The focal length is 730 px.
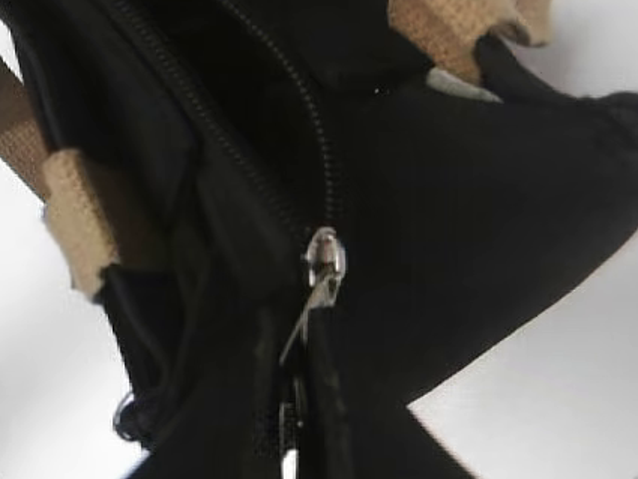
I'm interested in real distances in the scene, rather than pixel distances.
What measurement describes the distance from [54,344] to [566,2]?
27.9 cm

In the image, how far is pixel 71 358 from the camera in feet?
1.164

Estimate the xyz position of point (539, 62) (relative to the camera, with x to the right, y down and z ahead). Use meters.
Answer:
(0.090, -0.073, 0.302)

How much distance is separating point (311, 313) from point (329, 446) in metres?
0.035

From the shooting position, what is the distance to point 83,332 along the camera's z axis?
35.4cm

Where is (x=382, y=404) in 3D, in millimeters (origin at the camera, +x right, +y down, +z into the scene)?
(8, 20, 89)

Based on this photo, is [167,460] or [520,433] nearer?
[167,460]

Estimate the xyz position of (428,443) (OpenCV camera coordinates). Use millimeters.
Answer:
(12, 22, 82)

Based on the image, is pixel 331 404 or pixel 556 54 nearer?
pixel 331 404

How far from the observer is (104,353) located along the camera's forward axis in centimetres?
34.9

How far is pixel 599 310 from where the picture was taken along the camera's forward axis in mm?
285

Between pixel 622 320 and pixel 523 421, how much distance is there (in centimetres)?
5.4

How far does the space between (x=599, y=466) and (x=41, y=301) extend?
26.0cm

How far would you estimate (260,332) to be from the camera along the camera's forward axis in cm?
10.7

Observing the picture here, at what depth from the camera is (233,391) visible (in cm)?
9.1

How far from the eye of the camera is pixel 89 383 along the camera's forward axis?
1.148 feet

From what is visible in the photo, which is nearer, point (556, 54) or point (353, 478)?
point (353, 478)

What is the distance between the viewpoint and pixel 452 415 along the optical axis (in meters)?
0.298

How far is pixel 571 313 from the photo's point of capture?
0.288m

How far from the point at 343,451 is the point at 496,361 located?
0.227m
